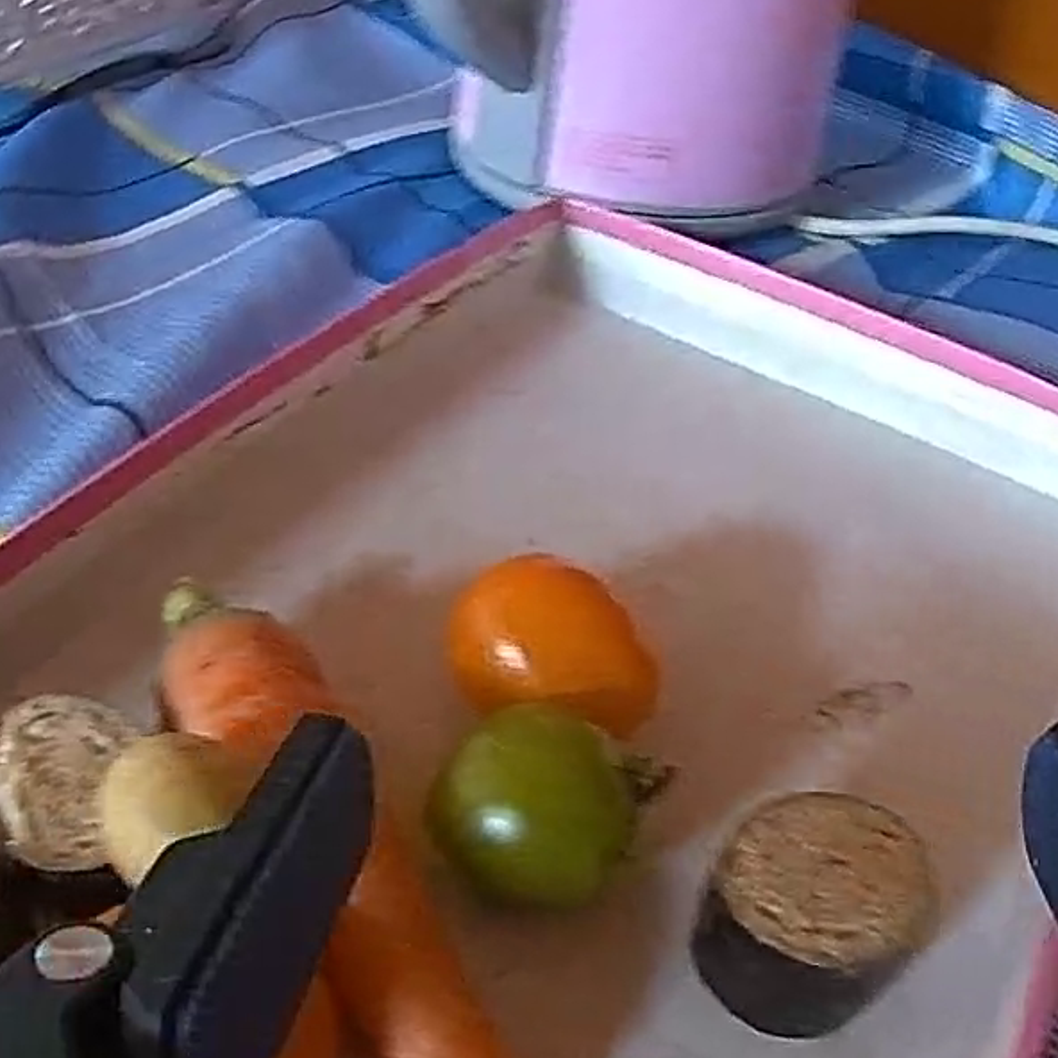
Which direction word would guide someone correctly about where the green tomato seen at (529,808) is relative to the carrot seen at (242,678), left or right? right
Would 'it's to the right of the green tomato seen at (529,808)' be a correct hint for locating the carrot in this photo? no
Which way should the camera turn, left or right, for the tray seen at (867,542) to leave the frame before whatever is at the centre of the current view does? left
